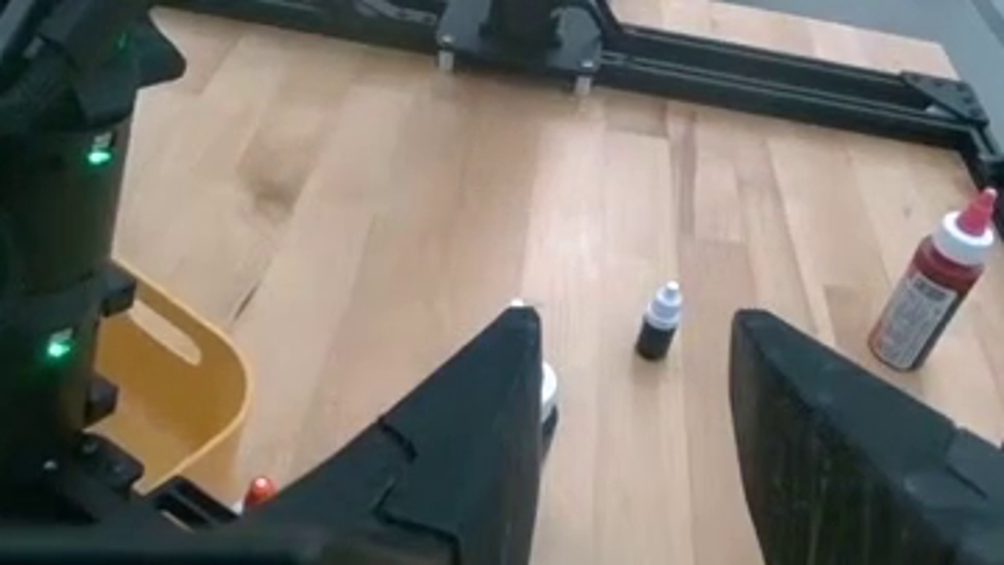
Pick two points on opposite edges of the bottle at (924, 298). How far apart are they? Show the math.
Physical size ≈ 11.5 cm
Opposite edges: (884, 360), (994, 192)
Size in pixels = √((994 - 884)² + (360 - 192)²) = 201 px
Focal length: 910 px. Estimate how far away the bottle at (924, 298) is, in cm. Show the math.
Distance from the camera = focal length · physical size / size in pixels = 910 · 11.5 / 201 = 52.1 cm
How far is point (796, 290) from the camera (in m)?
0.562
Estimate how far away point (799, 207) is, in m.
0.631
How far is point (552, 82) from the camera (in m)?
0.704
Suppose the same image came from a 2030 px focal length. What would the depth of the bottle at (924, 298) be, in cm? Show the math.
Distance from the camera = focal length · physical size / size in pixels = 2030 · 11.5 / 201 = 116.1 cm
